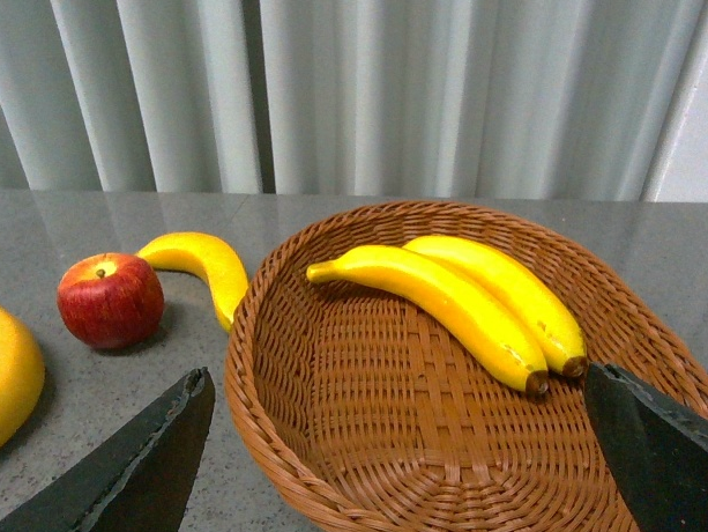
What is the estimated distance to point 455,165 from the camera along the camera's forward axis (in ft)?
2.07

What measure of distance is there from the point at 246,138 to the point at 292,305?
1.189 feet

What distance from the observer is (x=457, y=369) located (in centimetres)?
31.9

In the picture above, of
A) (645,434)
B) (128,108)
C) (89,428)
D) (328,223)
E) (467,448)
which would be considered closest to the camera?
(645,434)

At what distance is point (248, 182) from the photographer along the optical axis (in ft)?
2.16

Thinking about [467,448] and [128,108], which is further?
[128,108]

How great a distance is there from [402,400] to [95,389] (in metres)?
0.21

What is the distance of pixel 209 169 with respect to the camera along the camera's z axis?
2.258 ft

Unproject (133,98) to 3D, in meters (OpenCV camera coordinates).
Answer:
(-0.303, -0.230, 0.628)

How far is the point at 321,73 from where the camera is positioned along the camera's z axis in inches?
23.86

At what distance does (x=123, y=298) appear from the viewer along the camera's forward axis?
0.33 metres

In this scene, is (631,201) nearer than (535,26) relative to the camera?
No

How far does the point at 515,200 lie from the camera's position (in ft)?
2.11

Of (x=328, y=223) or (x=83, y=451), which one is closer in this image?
(x=83, y=451)

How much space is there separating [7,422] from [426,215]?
1.139 feet

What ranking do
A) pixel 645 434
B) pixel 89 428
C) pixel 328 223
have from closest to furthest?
pixel 645 434
pixel 89 428
pixel 328 223

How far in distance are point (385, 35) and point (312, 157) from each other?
7.34 inches

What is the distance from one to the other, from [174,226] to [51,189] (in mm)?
270

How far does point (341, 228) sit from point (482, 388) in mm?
180

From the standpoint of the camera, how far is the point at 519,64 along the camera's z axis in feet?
1.92

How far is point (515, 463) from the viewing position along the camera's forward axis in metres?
0.25

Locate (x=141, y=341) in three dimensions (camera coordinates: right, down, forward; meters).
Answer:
(-0.168, 0.060, 0.359)

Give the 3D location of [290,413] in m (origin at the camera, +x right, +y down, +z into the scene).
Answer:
(-0.037, 0.086, 0.267)
